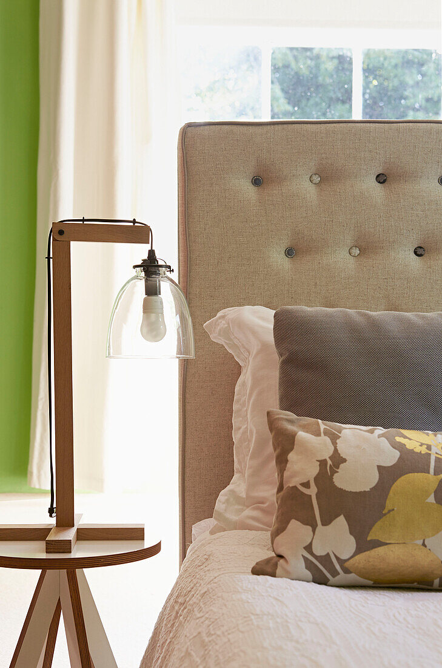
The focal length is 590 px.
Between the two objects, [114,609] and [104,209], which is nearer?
[114,609]

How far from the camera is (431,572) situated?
0.80m

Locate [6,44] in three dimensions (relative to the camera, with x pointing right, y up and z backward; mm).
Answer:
(-898, 1208, -2451)

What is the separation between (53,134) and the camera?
2377 mm

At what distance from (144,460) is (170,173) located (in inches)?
47.3

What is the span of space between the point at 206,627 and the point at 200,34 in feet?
8.55

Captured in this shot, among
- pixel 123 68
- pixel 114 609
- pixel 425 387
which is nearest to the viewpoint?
pixel 425 387

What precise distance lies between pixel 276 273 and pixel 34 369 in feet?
4.29

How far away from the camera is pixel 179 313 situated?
1.01m

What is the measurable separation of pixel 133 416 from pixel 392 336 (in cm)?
152

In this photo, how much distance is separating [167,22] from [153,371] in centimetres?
144

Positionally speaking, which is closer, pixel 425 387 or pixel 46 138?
pixel 425 387

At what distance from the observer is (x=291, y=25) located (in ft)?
8.59

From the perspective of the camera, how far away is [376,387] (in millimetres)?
1052

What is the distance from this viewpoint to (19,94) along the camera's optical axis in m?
2.46

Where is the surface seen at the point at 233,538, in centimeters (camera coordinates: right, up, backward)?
(2, -36, -102)

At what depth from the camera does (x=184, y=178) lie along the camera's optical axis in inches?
58.4

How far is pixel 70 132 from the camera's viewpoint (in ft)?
7.84

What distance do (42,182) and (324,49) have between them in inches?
56.8

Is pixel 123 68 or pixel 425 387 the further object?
pixel 123 68

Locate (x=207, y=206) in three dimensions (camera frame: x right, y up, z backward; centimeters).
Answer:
(-3, 32, -147)

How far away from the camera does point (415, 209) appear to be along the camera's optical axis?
1.49 meters

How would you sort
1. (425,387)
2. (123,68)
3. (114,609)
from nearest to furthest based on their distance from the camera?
1. (425,387)
2. (114,609)
3. (123,68)
